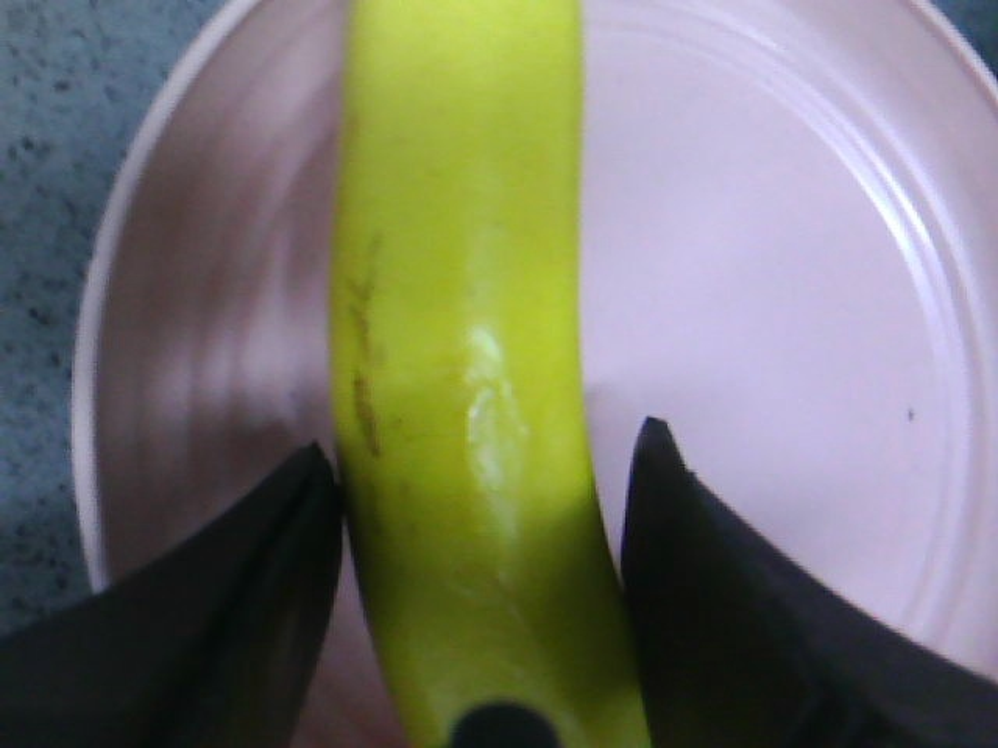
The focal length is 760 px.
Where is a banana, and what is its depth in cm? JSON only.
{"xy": [493, 603], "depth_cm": 10.4}
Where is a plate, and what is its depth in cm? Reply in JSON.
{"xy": [791, 186], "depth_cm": 17.0}
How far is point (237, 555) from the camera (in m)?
0.083
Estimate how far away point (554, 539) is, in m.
0.105
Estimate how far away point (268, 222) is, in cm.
13.8
